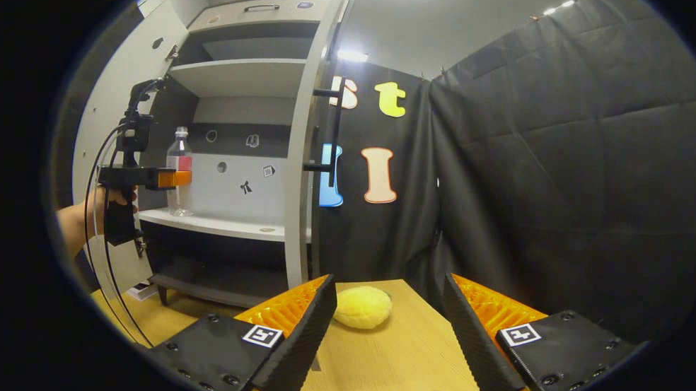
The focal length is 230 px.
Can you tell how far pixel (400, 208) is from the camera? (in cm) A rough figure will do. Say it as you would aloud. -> One hundred nine centimetres.
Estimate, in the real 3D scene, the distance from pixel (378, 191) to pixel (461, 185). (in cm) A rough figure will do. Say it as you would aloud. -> Thirty-nine centimetres.
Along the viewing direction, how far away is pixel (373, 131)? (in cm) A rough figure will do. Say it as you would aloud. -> One hundred seven centimetres.
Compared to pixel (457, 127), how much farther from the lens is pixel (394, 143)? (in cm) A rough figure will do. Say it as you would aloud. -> Fifteen centimetres.
